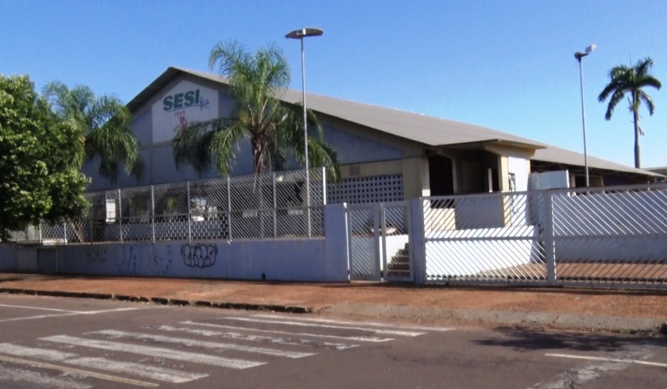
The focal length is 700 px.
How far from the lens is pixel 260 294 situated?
16.6 m

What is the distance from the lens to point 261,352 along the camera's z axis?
9.42m

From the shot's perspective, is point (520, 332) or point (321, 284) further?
point (321, 284)

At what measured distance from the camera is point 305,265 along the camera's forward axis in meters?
19.0

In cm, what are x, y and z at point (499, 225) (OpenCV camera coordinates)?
(390, 72, 1642)

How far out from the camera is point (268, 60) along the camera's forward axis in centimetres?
2234

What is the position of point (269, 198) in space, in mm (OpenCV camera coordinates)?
(-1812, 101, 19859)

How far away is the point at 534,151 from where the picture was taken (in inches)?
1174

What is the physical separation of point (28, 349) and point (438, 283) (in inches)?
375

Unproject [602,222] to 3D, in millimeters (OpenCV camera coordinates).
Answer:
(6630, 695, 17281)

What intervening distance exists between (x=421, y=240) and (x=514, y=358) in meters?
8.06

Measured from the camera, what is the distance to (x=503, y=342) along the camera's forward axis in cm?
994

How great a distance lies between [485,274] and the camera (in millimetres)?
15914

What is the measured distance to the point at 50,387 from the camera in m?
7.62

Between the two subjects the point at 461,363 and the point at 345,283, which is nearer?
the point at 461,363

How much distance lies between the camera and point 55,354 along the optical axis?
954cm

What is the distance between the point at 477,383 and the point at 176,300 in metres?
10.5

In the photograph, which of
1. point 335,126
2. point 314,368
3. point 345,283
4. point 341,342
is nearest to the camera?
point 314,368

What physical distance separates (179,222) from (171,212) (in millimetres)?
553

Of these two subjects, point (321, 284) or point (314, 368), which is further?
point (321, 284)

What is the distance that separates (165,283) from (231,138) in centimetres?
502

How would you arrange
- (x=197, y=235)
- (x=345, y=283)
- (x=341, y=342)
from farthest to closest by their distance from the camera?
(x=197, y=235)
(x=345, y=283)
(x=341, y=342)

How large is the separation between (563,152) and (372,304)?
1167 inches
